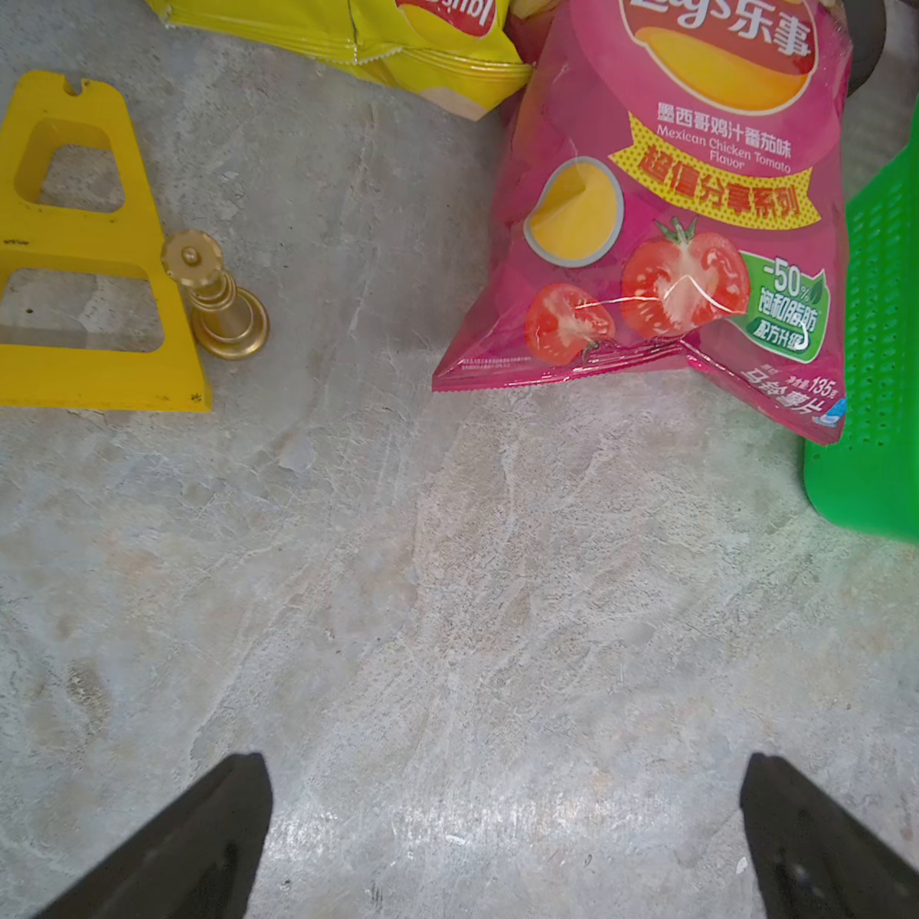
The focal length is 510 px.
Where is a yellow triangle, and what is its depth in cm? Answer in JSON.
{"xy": [14, 234], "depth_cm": 20.2}
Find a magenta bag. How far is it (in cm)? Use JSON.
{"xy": [668, 205], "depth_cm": 20.4}
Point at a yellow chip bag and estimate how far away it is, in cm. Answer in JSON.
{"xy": [438, 49], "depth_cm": 21.6}
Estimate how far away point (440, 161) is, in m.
0.270
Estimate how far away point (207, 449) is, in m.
0.228
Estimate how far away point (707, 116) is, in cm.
21.0
